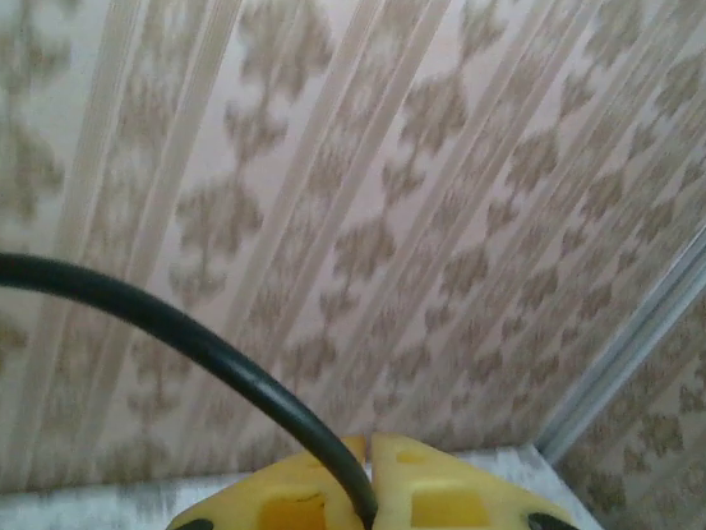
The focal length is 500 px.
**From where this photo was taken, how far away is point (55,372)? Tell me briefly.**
Relative to the camera, point (55,372) sits at a depth of 39.4 centimeters.

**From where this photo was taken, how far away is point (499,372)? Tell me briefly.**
Relative to the camera, point (499,372) sits at a depth of 70.1 centimeters.

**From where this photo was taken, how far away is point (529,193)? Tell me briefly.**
Relative to the camera, point (529,193) sits at a depth of 52.2 centimeters.

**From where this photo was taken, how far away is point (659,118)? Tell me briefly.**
Relative to the camera, point (659,118) sits at a depth of 54.4 centimeters.

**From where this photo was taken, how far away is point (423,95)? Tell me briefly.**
Relative to the camera, point (423,95) sits at a depth of 40.3 centimeters.

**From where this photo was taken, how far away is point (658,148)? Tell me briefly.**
Relative to the camera, point (658,148) sits at a depth of 57.4 centimeters.

